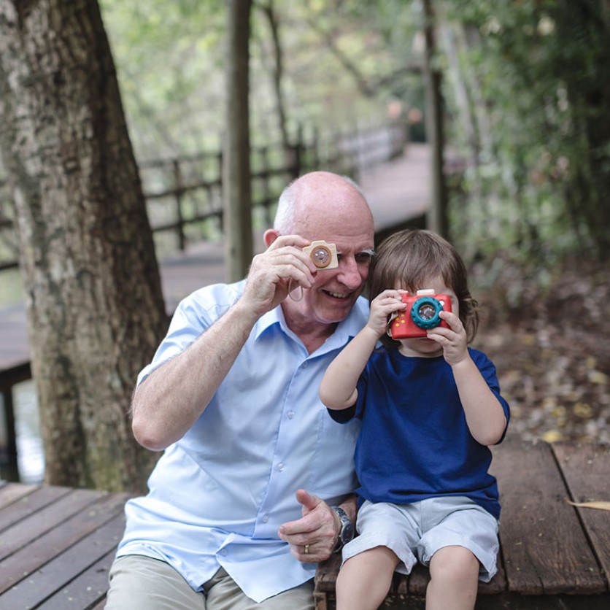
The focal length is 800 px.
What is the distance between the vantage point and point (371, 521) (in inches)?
83.2

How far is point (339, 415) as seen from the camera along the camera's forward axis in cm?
227

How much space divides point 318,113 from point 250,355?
26.9 m

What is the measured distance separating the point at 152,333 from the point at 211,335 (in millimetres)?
1629

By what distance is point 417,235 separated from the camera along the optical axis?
90.7 inches

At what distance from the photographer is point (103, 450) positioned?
147 inches

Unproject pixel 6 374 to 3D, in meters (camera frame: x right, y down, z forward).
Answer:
(-1.97, 0.46, 5.28)

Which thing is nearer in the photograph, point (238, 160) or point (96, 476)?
point (96, 476)

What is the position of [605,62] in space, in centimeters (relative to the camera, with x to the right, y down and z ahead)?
(323, -261, 859)

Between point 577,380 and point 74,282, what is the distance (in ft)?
14.5

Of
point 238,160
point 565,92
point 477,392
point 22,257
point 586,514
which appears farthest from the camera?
point 565,92

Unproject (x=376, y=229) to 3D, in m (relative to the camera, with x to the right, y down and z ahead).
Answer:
(0.87, -0.91, 9.66)

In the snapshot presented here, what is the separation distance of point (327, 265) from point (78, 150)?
70.0 inches

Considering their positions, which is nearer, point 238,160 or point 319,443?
point 319,443

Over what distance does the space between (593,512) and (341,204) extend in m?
1.26

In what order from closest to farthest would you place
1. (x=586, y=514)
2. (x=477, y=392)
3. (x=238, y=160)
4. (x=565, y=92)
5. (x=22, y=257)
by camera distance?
(x=477, y=392) < (x=586, y=514) < (x=22, y=257) < (x=238, y=160) < (x=565, y=92)

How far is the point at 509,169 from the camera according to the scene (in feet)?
31.7

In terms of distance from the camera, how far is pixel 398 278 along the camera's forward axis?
7.38ft

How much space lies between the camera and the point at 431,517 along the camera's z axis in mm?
2137

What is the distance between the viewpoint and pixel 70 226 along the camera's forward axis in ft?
11.6

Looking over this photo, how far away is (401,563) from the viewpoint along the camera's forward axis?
207 centimetres

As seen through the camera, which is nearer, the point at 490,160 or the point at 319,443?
the point at 319,443

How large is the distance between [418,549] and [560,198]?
786cm
